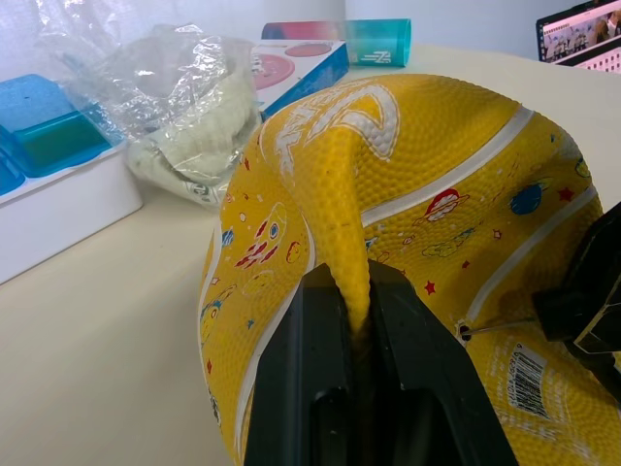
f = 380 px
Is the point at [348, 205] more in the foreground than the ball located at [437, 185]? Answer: Yes
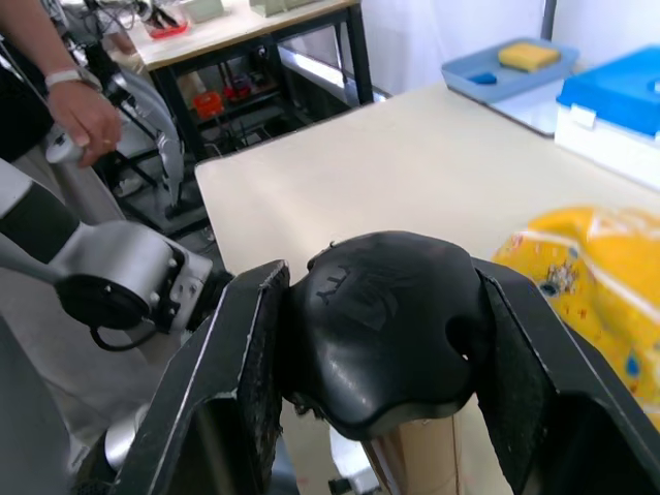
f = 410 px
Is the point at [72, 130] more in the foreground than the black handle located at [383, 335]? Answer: No
